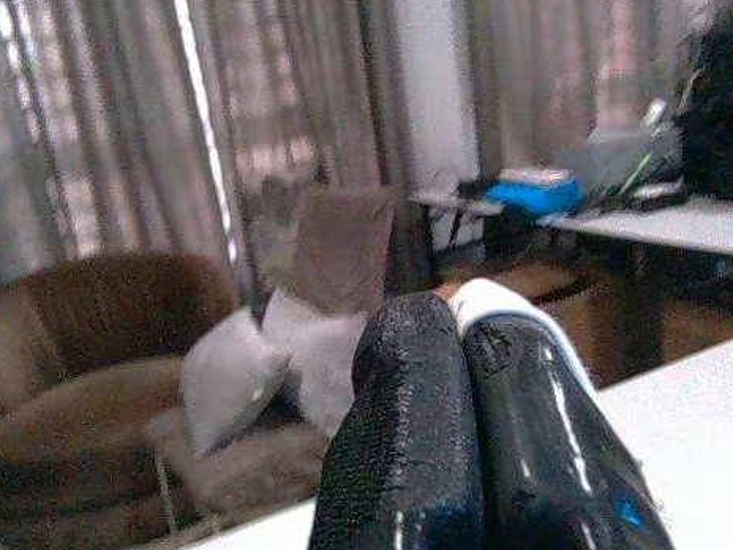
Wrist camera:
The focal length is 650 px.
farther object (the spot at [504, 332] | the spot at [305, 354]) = the spot at [305, 354]
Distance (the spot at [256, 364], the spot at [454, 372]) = 111.2 cm
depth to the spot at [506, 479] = 6.1 cm
